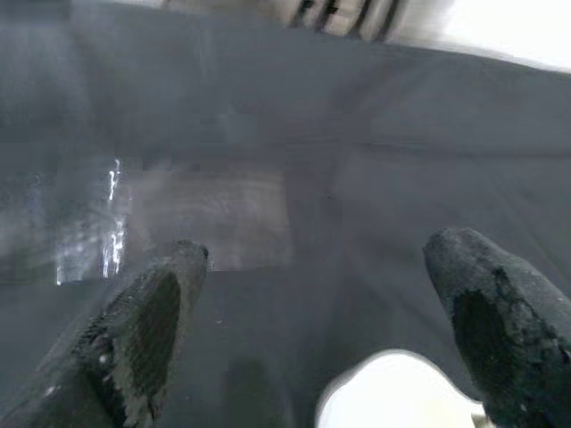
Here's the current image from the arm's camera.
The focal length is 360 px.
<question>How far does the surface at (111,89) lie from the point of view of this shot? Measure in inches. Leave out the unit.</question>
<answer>11.1</answer>
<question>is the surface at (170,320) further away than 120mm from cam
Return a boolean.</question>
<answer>False</answer>
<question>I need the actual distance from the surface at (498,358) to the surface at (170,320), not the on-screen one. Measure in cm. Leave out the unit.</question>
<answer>6.7</answer>
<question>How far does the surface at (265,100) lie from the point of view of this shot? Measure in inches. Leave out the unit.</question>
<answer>13.2</answer>
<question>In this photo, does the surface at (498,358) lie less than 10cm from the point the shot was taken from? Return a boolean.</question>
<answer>True</answer>
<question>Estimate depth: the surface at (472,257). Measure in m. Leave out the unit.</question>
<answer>0.079</answer>
